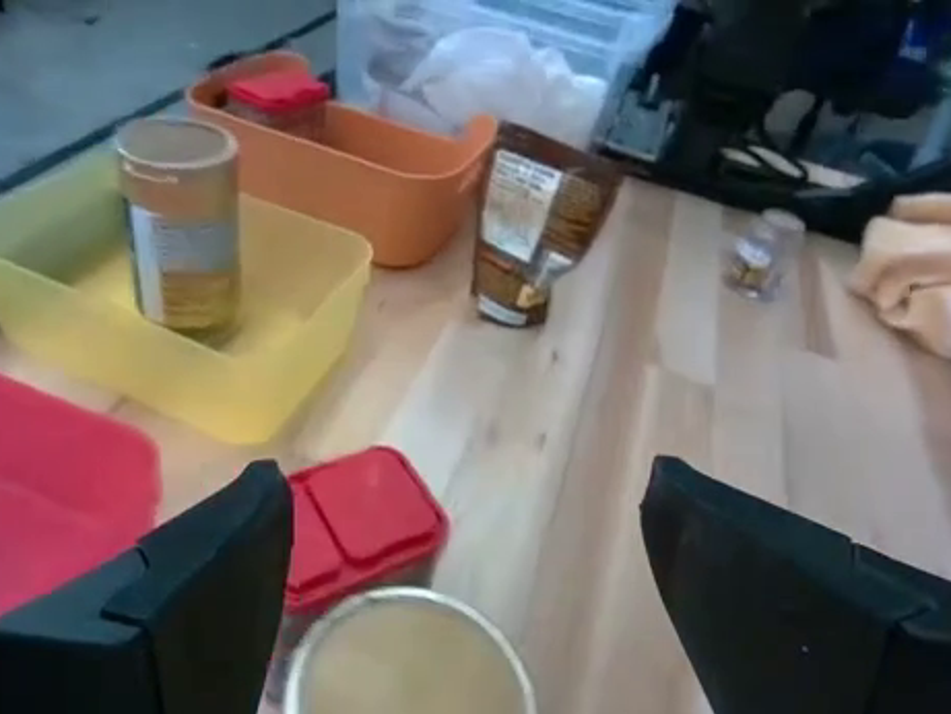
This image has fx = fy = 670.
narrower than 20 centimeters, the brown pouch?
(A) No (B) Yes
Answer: B
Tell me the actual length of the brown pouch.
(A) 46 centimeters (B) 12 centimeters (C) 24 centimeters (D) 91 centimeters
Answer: B
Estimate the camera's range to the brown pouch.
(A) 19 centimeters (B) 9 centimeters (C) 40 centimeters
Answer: C
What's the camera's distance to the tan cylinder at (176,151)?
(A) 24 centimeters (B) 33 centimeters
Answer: B
